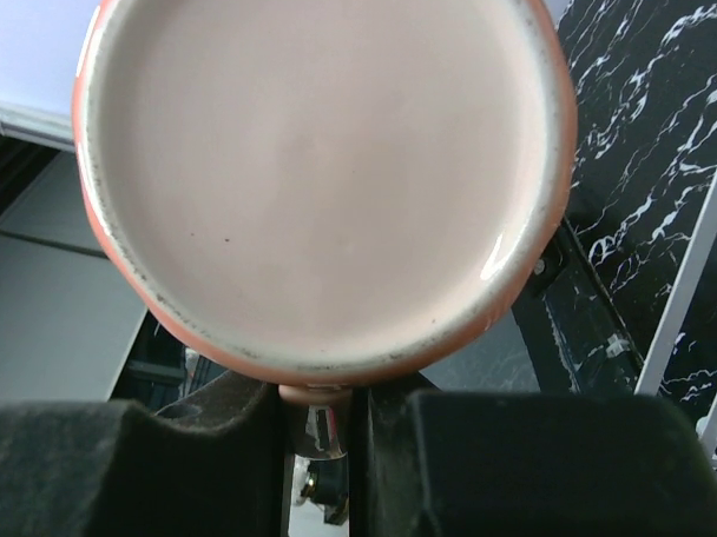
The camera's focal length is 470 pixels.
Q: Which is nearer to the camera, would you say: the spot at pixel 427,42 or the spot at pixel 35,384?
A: the spot at pixel 427,42
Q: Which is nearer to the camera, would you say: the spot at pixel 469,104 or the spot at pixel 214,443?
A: the spot at pixel 214,443
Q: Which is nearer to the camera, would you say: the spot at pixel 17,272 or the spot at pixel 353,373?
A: the spot at pixel 353,373
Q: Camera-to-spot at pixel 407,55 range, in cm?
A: It's about 6.8 cm away.
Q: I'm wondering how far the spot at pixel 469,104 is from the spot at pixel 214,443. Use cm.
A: Straight line: 5.8 cm.
